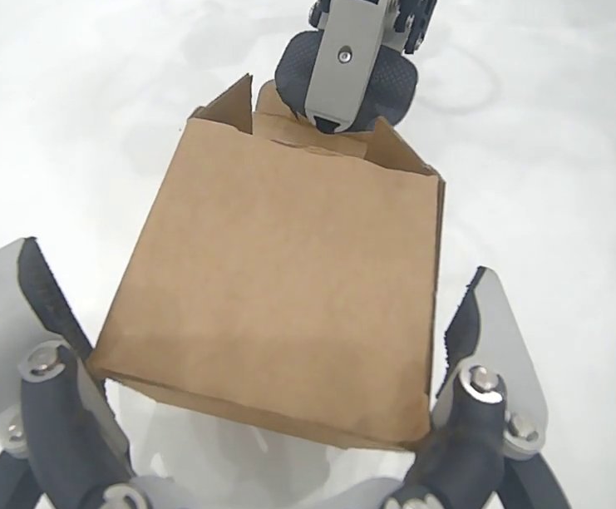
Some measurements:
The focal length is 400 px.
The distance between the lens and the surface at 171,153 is 211 millimeters.
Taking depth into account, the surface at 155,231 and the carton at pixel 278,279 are 35 millimeters apart.
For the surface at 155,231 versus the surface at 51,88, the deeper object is the surface at 51,88.
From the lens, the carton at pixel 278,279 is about 100 millimeters away.
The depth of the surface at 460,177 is 235 millimeters.
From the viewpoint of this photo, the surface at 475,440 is 76 millimeters away.
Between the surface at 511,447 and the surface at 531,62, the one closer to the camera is the surface at 511,447.
